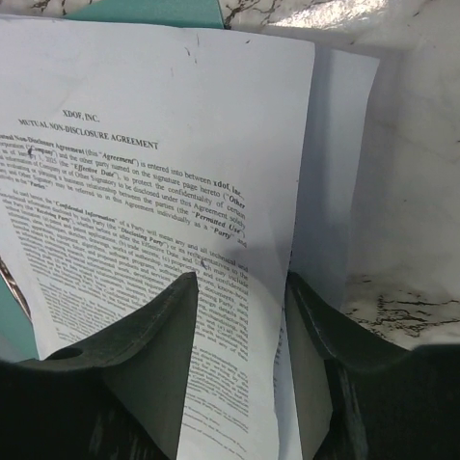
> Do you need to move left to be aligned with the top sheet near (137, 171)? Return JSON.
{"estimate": true}
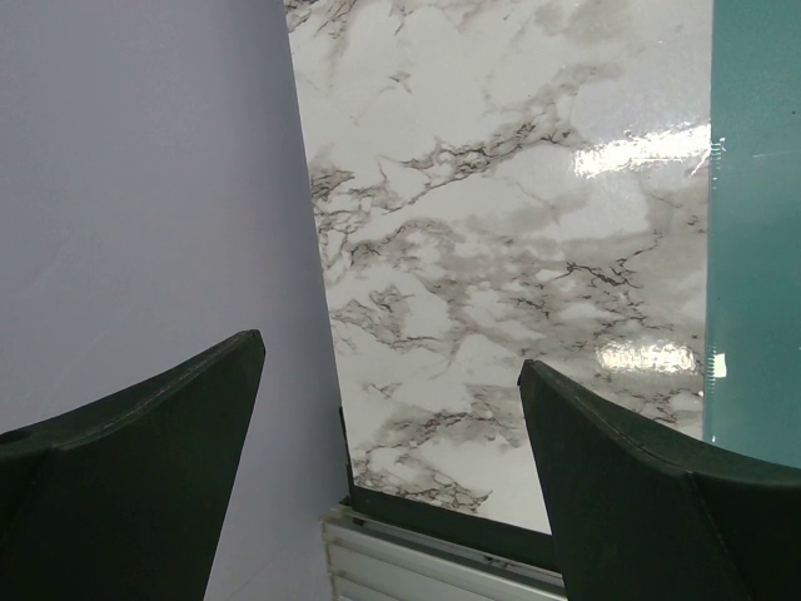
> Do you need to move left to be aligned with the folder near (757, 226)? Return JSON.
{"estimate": false}
